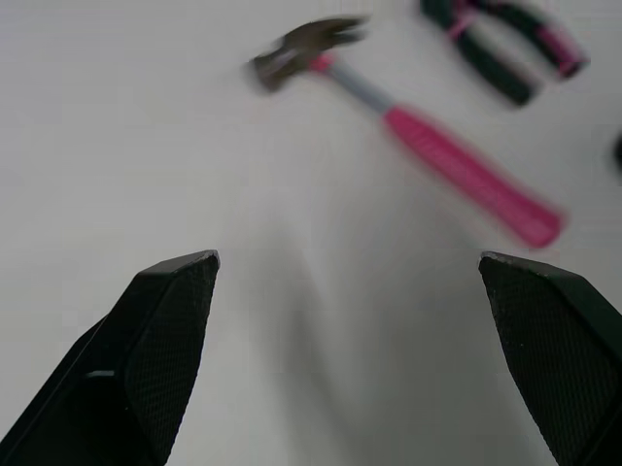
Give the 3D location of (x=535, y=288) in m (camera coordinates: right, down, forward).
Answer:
(0.045, 0.012, 0.076)

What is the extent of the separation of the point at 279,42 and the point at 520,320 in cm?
20.8

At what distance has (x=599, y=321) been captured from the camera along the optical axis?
0.062m

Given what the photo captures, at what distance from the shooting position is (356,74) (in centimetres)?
21.7

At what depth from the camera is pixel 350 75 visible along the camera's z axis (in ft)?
0.709

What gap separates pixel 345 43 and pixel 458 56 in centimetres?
6.7

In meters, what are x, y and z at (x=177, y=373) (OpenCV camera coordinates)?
(-0.026, 0.028, 0.074)

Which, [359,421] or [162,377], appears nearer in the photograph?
[162,377]

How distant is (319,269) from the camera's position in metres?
0.175

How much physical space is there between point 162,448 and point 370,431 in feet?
0.338

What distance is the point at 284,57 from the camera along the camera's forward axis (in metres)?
0.213

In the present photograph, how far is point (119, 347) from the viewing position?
0.058m

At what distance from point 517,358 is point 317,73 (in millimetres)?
185

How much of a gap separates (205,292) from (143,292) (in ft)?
0.081

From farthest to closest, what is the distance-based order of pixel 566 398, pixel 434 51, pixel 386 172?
pixel 434 51
pixel 386 172
pixel 566 398

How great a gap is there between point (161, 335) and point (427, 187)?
15.4cm

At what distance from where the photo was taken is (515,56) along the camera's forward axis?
221mm

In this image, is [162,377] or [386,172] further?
[386,172]

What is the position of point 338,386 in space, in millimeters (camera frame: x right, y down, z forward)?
(12, 64, 156)

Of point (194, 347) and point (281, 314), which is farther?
point (281, 314)

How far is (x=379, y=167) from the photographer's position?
19.5 centimetres

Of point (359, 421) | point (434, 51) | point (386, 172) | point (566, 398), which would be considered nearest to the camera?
point (566, 398)

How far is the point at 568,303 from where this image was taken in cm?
6.7
